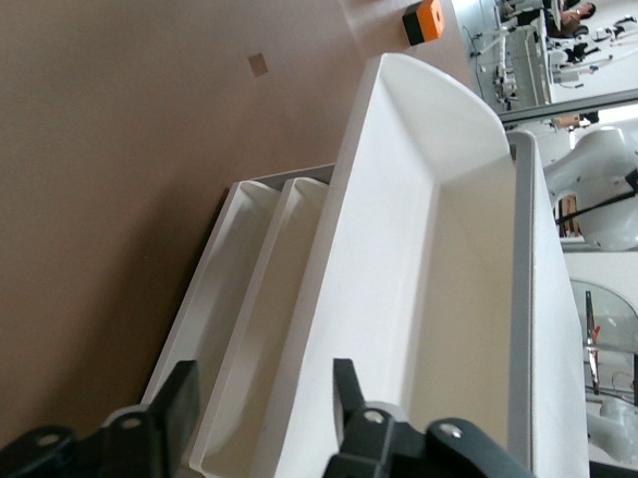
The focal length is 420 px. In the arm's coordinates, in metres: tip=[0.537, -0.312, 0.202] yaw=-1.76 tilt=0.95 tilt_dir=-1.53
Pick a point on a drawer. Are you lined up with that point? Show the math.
Drawer: at (420, 228)
Spot straight below the gripper: (32, 333)
Offset right in the image ~ 0.198 m
Offset up in the image ~ 0.072 m
Image right, in the arm's axes = (cos(yaw), sin(yaw)) = (cos(-1.76), sin(-1.76)) = (-0.188, -0.982)
Image up, in the arm's axes = (-sin(yaw), cos(yaw)) = (0.982, -0.188)
Move = offset right * image right + offset up * image up = 0.198 * (-0.188, -0.982) + 0.072 * (0.982, -0.188) = (0.033, -0.208) m
Goal = tip + move = (0.537, -0.312) + (0.033, -0.208) = (0.570, -0.520) m
Length of the move = sqrt(0.033**2 + (-0.208)**2) = 0.211 m
Lined up (within 0.02 m)? 0.211 >= 0.02, so no
